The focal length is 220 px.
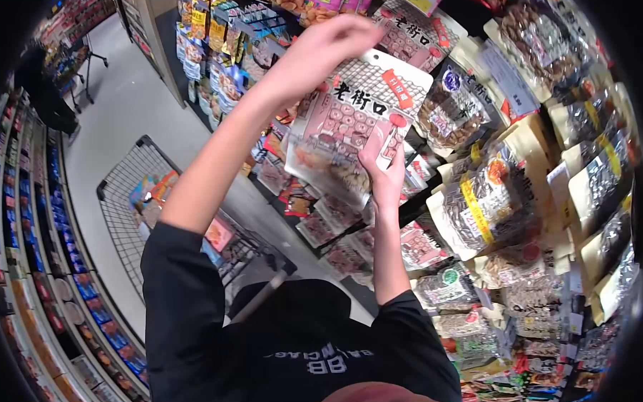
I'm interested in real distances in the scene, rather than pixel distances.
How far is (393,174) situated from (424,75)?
17.2 centimetres

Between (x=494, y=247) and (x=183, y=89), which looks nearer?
(x=494, y=247)

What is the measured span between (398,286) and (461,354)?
0.705 metres

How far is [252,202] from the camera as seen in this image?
1.401m

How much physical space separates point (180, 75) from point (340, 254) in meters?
1.756

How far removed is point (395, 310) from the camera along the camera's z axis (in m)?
0.378

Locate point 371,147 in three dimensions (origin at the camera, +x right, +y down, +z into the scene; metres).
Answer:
(0.080, -0.087, 0.341)

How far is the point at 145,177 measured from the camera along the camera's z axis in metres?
0.809

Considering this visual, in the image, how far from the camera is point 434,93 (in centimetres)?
35.8

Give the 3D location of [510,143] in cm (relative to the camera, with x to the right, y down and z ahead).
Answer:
(33.0, -10.6, 26.5)

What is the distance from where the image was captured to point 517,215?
0.284 meters

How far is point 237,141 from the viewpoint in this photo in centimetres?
20.8

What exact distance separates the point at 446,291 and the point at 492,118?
1.682 ft

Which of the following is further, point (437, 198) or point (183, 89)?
point (183, 89)

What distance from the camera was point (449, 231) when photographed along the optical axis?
1.222 feet

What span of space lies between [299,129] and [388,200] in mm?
193

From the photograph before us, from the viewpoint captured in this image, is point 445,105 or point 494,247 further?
point 494,247

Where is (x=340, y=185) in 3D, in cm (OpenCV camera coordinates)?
(3.4, -2.9, 40.3)

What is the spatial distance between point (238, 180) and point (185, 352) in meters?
1.299

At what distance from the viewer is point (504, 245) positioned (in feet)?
1.202

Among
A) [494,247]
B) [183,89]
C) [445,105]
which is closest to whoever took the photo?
[445,105]

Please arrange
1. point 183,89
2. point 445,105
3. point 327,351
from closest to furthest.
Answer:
point 327,351, point 445,105, point 183,89

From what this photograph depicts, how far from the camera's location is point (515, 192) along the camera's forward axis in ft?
0.905
